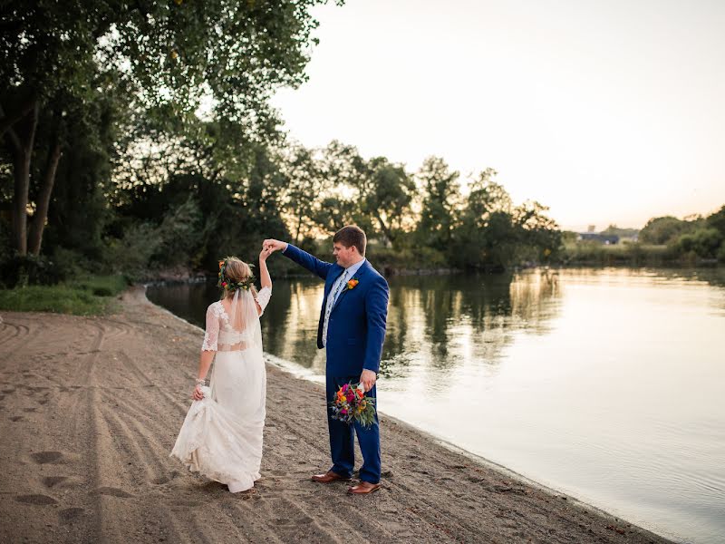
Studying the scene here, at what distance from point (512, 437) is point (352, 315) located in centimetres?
495

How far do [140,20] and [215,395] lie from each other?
12772mm

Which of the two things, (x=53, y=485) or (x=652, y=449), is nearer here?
(x=53, y=485)

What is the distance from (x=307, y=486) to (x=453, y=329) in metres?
17.1

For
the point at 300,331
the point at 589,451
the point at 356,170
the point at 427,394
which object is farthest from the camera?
the point at 356,170

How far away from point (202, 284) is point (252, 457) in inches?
1930

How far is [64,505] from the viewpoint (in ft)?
15.2

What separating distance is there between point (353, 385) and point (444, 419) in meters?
5.28

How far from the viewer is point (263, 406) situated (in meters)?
5.54

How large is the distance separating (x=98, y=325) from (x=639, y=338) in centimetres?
1693

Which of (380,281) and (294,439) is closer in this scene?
(380,281)

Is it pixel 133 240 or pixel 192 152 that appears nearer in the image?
pixel 133 240

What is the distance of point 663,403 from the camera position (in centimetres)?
1136

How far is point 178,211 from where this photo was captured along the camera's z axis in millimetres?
49025

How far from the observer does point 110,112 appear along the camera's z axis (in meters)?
25.6

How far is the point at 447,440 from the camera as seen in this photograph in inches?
334

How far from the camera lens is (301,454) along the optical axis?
6.59 metres

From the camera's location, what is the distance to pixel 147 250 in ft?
137

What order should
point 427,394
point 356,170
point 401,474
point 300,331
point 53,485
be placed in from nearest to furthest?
point 53,485 < point 401,474 < point 427,394 < point 300,331 < point 356,170

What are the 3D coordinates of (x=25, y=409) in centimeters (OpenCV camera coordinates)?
(-413, 169, 745)

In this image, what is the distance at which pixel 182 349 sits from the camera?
14397mm

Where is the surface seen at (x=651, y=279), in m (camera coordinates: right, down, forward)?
(27.44, 0.74, 56.02)

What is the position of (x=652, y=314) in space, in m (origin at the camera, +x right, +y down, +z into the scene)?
(13.09, 1.91, 26.63)
